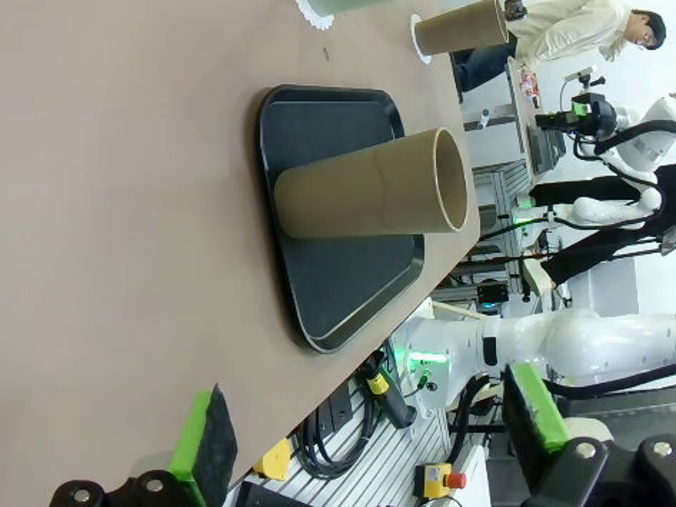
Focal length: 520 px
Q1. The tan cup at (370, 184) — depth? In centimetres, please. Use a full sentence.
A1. The depth of the tan cup at (370, 184) is 40.7 centimetres.

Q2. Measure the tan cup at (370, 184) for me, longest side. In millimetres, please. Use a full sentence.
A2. From one end to the other, the tan cup at (370, 184) is roughly 176 millimetres.

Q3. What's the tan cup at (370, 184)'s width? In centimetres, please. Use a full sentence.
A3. Edge to edge, the tan cup at (370, 184) spans 7.5 centimetres.

